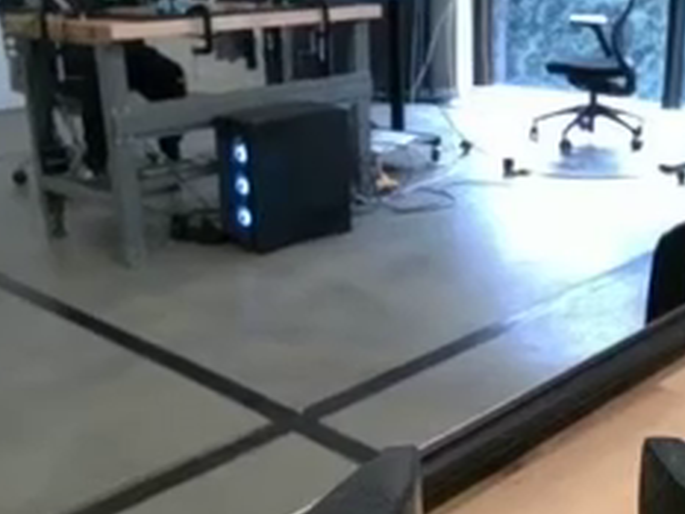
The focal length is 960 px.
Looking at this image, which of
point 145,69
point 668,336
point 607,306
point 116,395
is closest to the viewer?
point 668,336

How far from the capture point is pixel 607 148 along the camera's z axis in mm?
4606

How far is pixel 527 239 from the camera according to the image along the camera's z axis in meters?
3.415

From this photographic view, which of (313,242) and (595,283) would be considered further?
(313,242)

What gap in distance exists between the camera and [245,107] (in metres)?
3.342

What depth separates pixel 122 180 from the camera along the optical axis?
3183 mm

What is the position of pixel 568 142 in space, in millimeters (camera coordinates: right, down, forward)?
(1122, -564, 4664)

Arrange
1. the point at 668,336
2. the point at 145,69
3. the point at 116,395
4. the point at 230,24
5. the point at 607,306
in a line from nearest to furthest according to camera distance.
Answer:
the point at 668,336 → the point at 116,395 → the point at 607,306 → the point at 230,24 → the point at 145,69

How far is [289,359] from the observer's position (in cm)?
255.5

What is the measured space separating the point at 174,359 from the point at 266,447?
584 mm

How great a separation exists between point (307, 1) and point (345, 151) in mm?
543

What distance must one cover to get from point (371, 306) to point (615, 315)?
72.0 centimetres

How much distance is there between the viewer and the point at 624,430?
0.498 meters

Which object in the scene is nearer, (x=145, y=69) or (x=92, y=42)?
(x=92, y=42)

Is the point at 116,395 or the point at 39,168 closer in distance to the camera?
the point at 116,395

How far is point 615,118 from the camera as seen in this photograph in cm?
476.4

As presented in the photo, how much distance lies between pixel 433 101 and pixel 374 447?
3.661 m

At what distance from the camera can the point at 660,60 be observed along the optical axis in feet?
16.078

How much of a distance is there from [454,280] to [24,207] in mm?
1995

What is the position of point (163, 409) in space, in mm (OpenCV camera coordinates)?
(-427, 370, 2330)

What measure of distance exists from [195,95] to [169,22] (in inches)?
15.24

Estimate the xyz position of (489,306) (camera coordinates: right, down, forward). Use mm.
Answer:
(440, 150, 2808)

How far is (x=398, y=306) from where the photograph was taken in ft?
9.363
